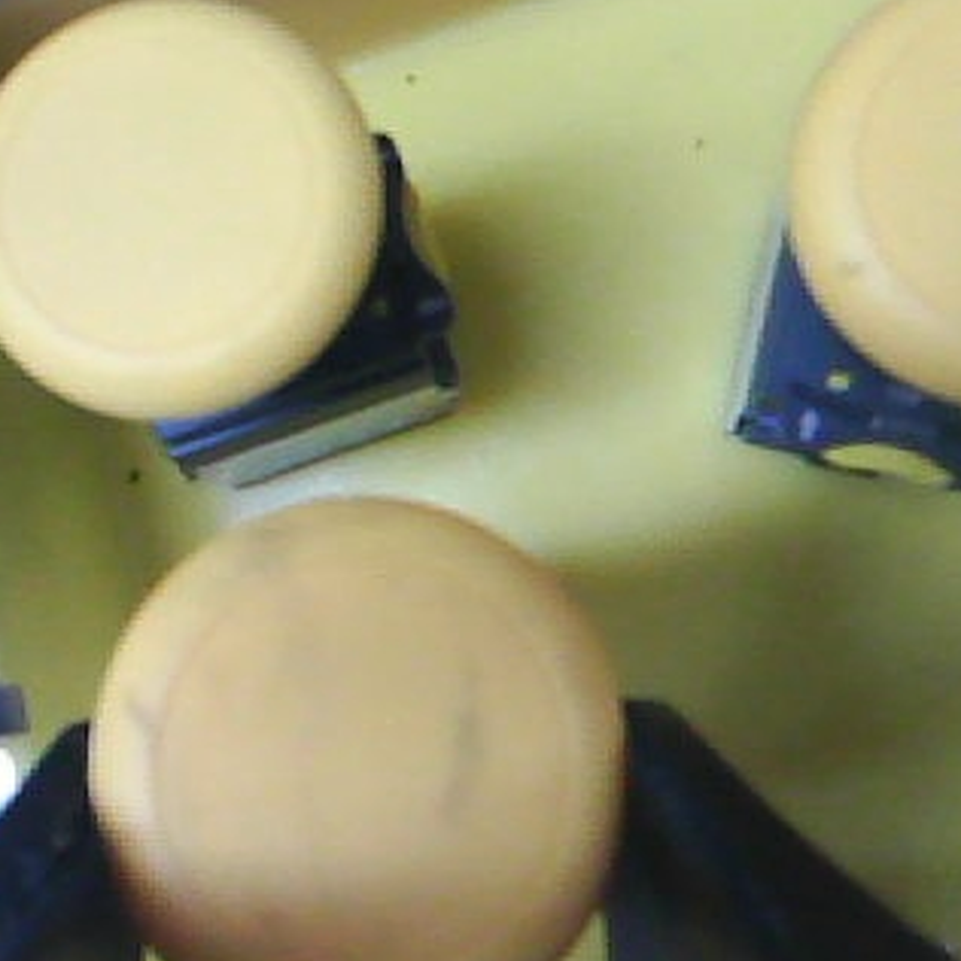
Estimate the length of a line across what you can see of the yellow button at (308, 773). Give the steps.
Physical span ≈ 3.5 cm
Endpoints: (92, 773), (621, 773)
Span in the image = 621 - 92 = 529 px
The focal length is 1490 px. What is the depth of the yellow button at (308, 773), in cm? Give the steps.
Distance = focal length * physical span / span in the image = 1490 * 3.5 / 529 = 9.9 cm
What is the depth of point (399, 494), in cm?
20.1
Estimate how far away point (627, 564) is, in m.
0.196
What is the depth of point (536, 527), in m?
0.198
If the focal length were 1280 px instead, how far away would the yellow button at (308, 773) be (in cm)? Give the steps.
Distance = focal length * physical span / span in the image = 1280 * 3.5 / 529 = 8.5 cm
